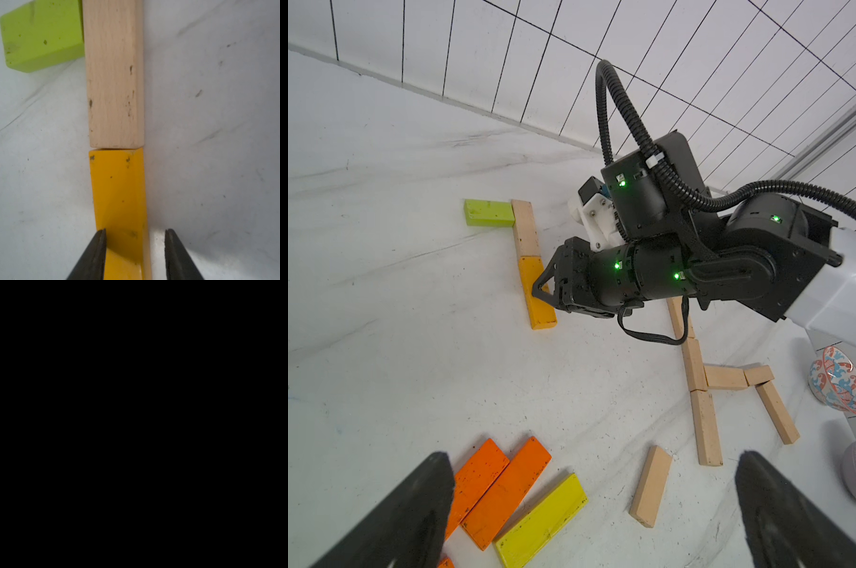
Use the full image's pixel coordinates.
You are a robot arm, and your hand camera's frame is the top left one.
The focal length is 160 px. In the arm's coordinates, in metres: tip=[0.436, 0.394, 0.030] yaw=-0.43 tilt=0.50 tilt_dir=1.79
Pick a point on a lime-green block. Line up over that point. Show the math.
Lime-green block: pixel (40, 35)
Spot straight below the gripper: (137, 238)
Error right in the image: about -0.053 m
Error up in the image: about 0.109 m
Image right, in the arm's axes = (cos(yaw), sin(yaw)) = (cos(-0.43), sin(-0.43)) = (0.909, -0.417)
Image up, in the arm's axes = (-sin(yaw), cos(yaw)) = (0.417, 0.909)
Move = error right * image right + error up * image up = -0.053 * (0.909, -0.417) + 0.109 * (0.417, 0.909) = (-0.003, 0.121) m
Target = tip + move = (0.436, 0.394) + (-0.003, 0.121) = (0.433, 0.515) m
Distance to move = sqrt((-0.003)^2 + 0.121^2) = 0.121 m
Lined up to begin with (within 0.02 m)? 0.121 >= 0.02, so no
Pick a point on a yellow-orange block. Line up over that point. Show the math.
Yellow-orange block: pixel (118, 191)
Spot straight below the gripper: (137, 238)
Error right in the image: about -0.007 m
Error up in the image: about 0.030 m
Image right, in the arm's axes = (cos(yaw), sin(yaw)) = (cos(-0.43), sin(-0.43)) = (0.909, -0.417)
Image up, in the arm's axes = (-sin(yaw), cos(yaw)) = (0.417, 0.909)
Move = error right * image right + error up * image up = -0.007 * (0.909, -0.417) + 0.030 * (0.417, 0.909) = (0.006, 0.030) m
Target = tip + move = (0.436, 0.394) + (0.006, 0.030) = (0.442, 0.424) m
Distance to move = sqrt(0.006^2 + 0.030^2) = 0.031 m
Lined up to begin with (within 0.02 m)? 0.031 >= 0.02, so no
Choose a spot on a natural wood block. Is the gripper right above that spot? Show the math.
Natural wood block: pixel (114, 75)
Spot straight below the gripper: (137, 238)
Error right in the image: about -0.008 m
Error up in the image: about 0.084 m
Image right, in the arm's axes = (cos(yaw), sin(yaw)) = (cos(-0.43), sin(-0.43)) = (0.909, -0.417)
Image up, in the arm's axes = (-sin(yaw), cos(yaw)) = (0.417, 0.909)
Move = error right * image right + error up * image up = -0.008 * (0.909, -0.417) + 0.084 * (0.417, 0.909) = (0.028, 0.080) m
Target = tip + move = (0.436, 0.394) + (0.028, 0.080) = (0.464, 0.474) m
Distance to move = sqrt(0.028^2 + 0.080^2) = 0.085 m
Lined up (within 0.02 m)? 0.085 >= 0.02, so no
